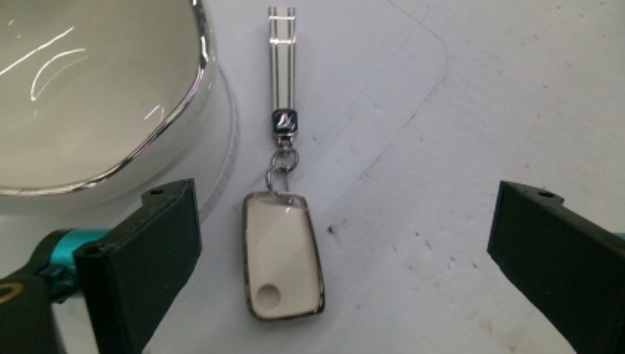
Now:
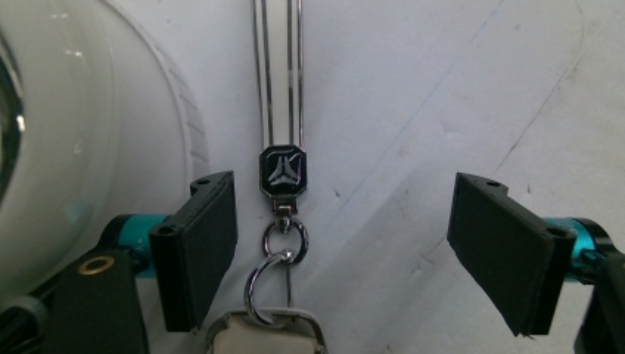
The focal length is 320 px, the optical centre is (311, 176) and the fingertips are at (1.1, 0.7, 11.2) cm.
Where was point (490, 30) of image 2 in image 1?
[398, 56]
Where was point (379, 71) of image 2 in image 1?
[338, 75]
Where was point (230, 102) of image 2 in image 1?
[252, 88]
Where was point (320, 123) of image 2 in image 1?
[305, 100]
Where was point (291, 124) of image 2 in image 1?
[288, 100]
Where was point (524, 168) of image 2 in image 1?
[418, 128]
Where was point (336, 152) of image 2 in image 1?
[314, 116]
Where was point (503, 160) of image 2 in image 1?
[407, 123]
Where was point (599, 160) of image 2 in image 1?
[458, 125]
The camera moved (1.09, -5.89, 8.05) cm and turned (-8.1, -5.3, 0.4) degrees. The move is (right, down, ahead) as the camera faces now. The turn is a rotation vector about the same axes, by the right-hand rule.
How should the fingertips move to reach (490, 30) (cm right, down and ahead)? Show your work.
In image 1: (398, 56)
Lens distortion: small
Without the rotation = (398, 56) rotated by (8.1, 5.3, -0.4) degrees = (437, -5)
Parallax in x = 437 − 490 = -53 px
Pixels from centre = 437 − 311 = 126 px
Depth = (focal length × move right − pixels from centre × move ahead) ÷ parallax = (320 × 1.09 − 126 × 8.05) ÷ (-53) = (348.8 − 1014.3) ÷ (-53) = -665.5 ÷ (-53) = 12.6 cm
Right of the camera = (x − centre x) × depth ÷ focal length = (490 − 311) × 12.6 ÷ 320 = 7.0 cm
Down from the camera = (y − centre y) × depth ÷ focal length = (30 − 176) × 12.6 ÷ 320 = -5.7 cm
Offset = (right, down, depth) − fingertips = (7.0, -5.7, 12.6) − (1.1, 0.7, 11.2) = (5.9, -6.4, 1.4) cm
Between the fingers? no
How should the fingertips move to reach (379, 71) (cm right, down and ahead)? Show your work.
In image 1: (338, 75)
Lens distortion: small
Without the rotation = (338, 75) rotated by (8.1, 5.3, -0.4) degrees = (370, 21)
Parallax in y = 21 − 71 = -50 px
Pixels from centre = 21 − 176 = -155 px
Depth = (focal length × move down − pixels from centre × move ahead) ÷ parallax = (320 × (-5.89) − (-155) × 8.05) ÷ (-50) = (-1884.8 − (-1247.75)) ÷ (-50) = -637.05 ÷ (-50) = 12.7 cm
Right of the camera = (x − centre x) × depth ÷ focal length = (379 − 311) × 12.7 ÷ 320 = 2.7 cm
Down from the camera = (y − centre y) × depth ÷ focal length = (71 − 176) × 12.7 ÷ 320 = -4.2 cm
Offset = (right, down, depth) − fingertips = (2.7, -4.2, 12.7) − (1.1, 0.7, 11.2) = (1.6, -4.9, 1.5) cm
Between the fingers? no
